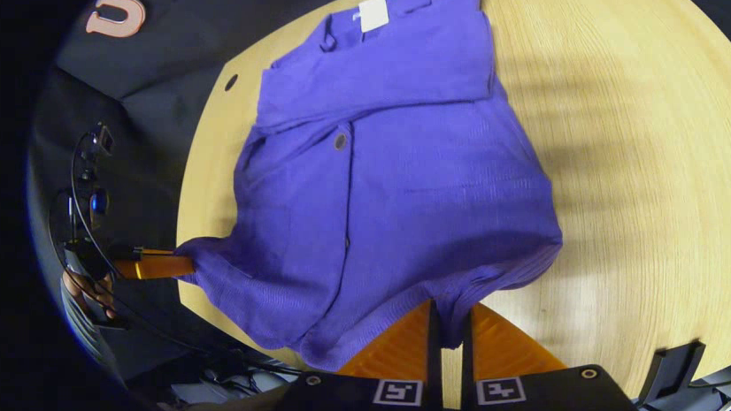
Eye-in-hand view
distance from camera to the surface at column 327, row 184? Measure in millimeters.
310 mm
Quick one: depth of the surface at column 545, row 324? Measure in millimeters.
178 mm
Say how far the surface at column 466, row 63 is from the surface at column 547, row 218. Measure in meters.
0.200 m
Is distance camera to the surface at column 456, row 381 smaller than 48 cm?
yes
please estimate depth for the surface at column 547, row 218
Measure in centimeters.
18.9 cm
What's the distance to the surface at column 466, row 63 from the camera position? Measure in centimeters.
25.0 cm
